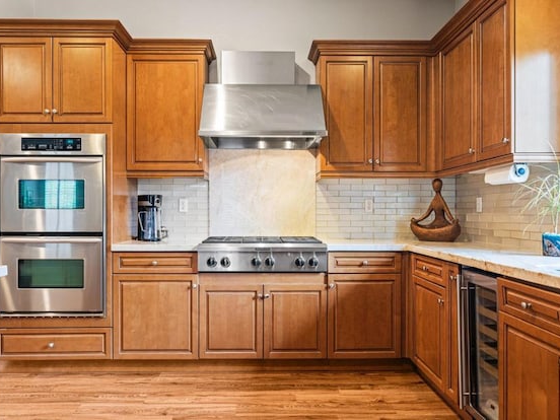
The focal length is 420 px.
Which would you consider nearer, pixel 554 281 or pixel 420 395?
pixel 554 281

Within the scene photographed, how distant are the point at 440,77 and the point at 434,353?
6.54 ft

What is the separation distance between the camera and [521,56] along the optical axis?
232 cm

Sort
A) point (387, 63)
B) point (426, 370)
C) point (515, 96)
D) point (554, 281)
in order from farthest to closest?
point (387, 63), point (426, 370), point (515, 96), point (554, 281)

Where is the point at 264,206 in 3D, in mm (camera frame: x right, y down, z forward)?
(-138, -31, 3652)

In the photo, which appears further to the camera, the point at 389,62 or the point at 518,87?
the point at 389,62

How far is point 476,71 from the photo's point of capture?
271 cm

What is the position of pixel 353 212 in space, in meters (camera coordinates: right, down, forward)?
(0.64, 0.02, 3.69)

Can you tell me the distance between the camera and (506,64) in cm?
237

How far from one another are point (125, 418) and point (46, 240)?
1.32 meters

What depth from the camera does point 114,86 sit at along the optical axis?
2.98 metres

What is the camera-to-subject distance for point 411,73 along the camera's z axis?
336cm

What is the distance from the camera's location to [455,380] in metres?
2.37

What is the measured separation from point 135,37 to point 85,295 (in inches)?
86.6

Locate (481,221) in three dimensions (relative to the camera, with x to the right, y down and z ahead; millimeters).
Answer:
(1534, 89, 3285)

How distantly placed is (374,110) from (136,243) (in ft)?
6.84

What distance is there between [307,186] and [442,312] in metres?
1.58

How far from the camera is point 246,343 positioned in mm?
2978

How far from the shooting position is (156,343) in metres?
2.95

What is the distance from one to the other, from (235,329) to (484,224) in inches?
78.9

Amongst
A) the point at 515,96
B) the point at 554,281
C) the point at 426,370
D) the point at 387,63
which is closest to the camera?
the point at 554,281

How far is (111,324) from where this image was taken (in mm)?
2922

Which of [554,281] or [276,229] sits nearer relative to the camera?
[554,281]
